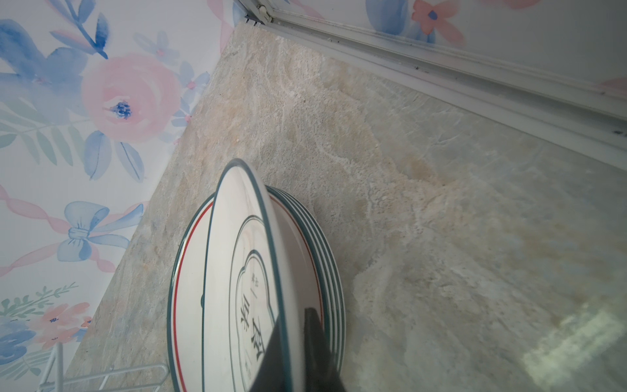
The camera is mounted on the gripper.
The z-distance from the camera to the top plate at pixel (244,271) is 16.3 centimeters.
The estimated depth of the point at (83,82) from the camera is 32.3 centimeters.
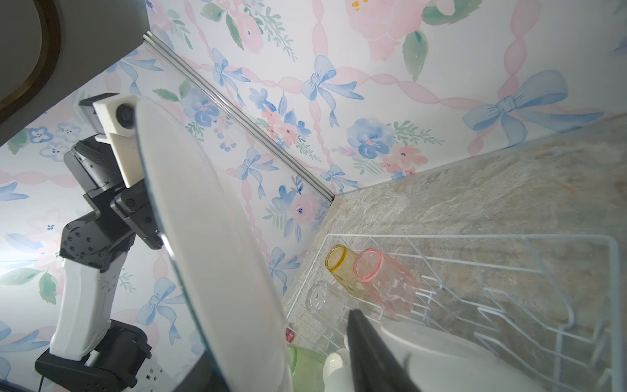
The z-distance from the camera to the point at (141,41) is 83.7 centimeters.
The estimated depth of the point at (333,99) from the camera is 61.5 centimeters.
